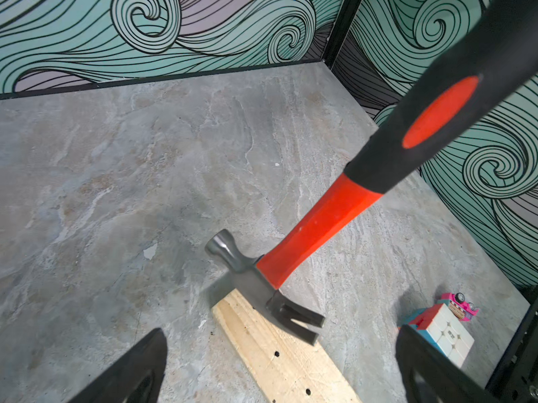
> How far are the tips of the gripper jaws from the black handle @ <524, 31>, in millimetres?
130 mm
> What's the offset between my fingertips and the wooden block, per axis of my own frame, in millimetres?
right 14 mm / down 181 mm / forward 82 mm
